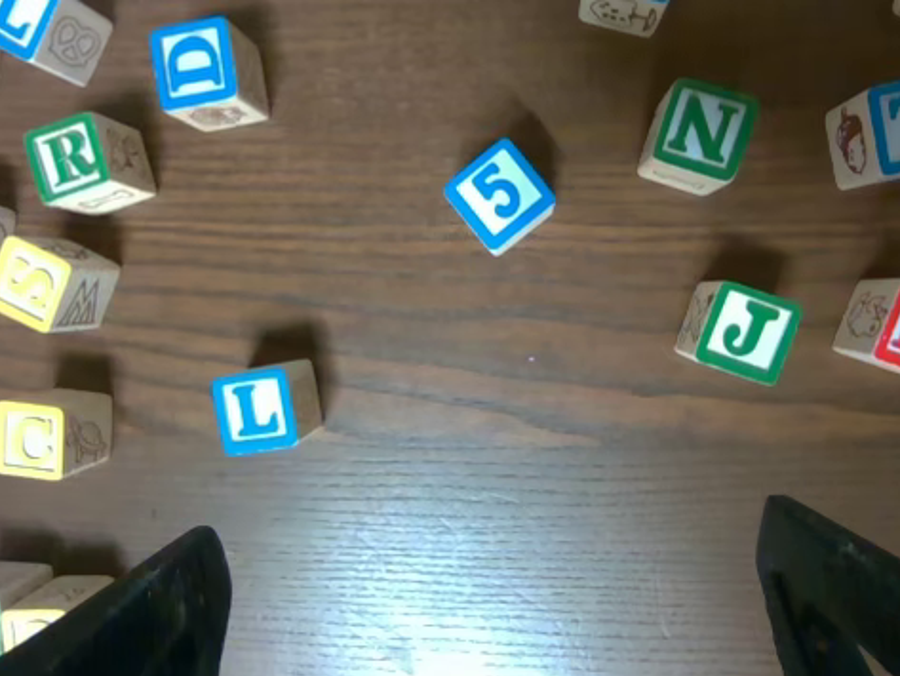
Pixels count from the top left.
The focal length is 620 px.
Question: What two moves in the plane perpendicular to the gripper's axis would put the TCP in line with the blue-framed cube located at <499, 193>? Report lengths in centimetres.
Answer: Right by 0.8 cm, up by 2.7 cm.

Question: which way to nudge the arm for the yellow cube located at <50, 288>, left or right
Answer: Left.

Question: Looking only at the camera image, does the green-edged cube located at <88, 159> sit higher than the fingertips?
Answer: Yes.

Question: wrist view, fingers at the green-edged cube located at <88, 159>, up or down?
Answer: Up.

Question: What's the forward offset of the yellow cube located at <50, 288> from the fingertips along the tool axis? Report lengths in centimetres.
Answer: 15.2 cm.

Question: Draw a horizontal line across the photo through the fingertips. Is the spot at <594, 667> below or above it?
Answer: Below.

